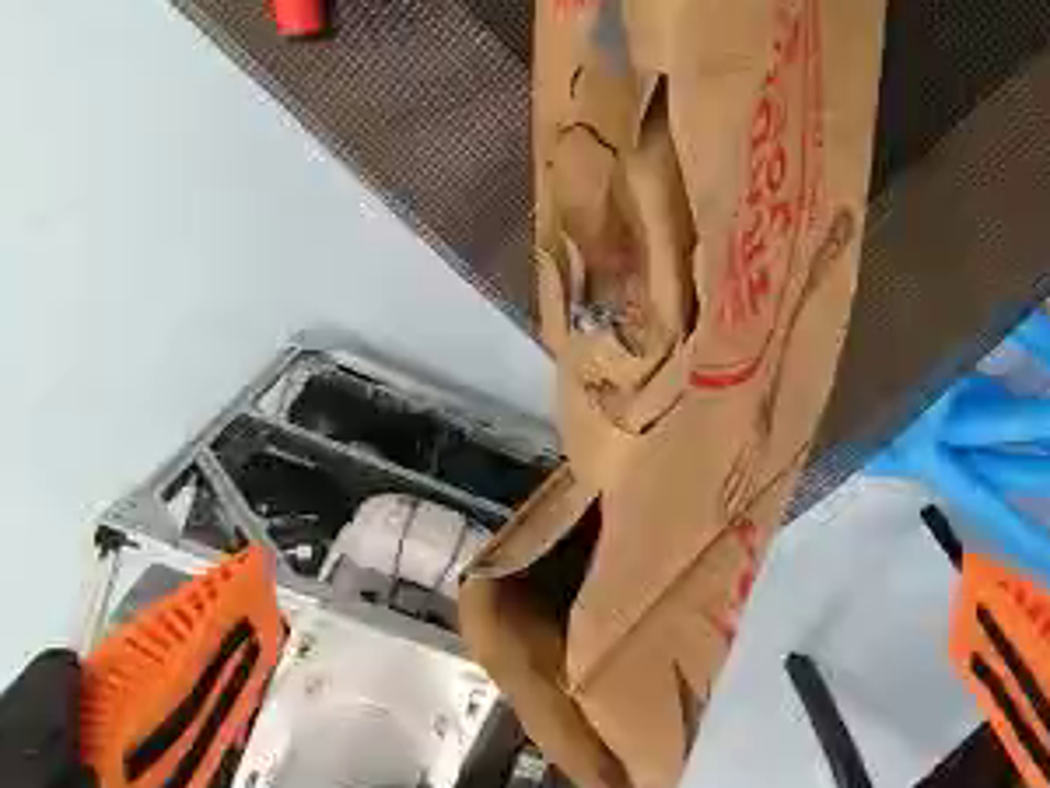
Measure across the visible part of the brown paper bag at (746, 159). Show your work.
True size ≈ 18.9 cm
Edges: (532, 117), (864, 183)
Size in the image = √((864 - 532)² + (183 - 117)²) = 338 px
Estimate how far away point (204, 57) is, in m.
1.07
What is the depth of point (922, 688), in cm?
149.4
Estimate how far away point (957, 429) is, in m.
1.15
